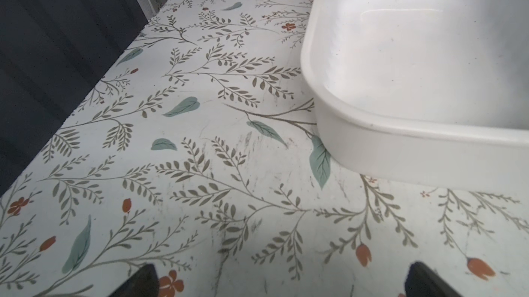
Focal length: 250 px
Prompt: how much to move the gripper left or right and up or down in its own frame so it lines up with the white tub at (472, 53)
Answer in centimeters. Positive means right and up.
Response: (16.9, 4.8)

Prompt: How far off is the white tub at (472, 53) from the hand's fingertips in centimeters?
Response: 23.9

